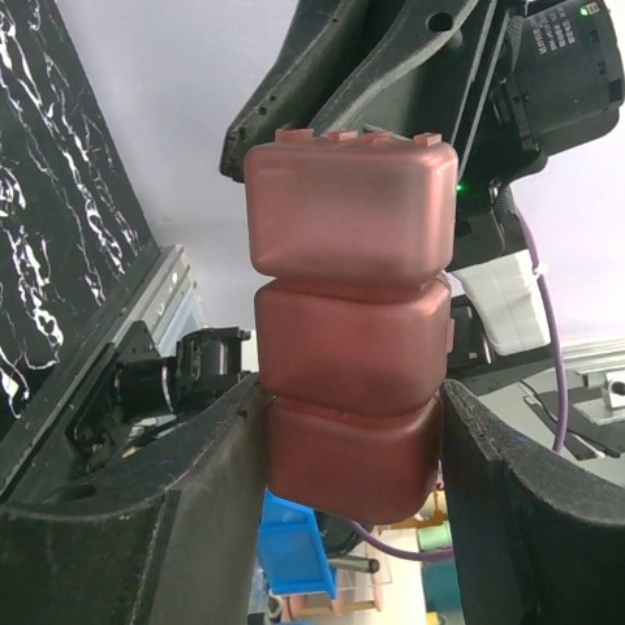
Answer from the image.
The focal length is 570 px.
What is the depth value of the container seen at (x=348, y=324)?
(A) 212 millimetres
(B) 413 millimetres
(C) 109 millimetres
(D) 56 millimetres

(C) 109 millimetres

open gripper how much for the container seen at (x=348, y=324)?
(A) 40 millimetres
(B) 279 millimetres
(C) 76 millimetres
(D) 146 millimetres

(A) 40 millimetres

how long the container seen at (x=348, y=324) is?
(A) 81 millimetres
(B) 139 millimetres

(A) 81 millimetres

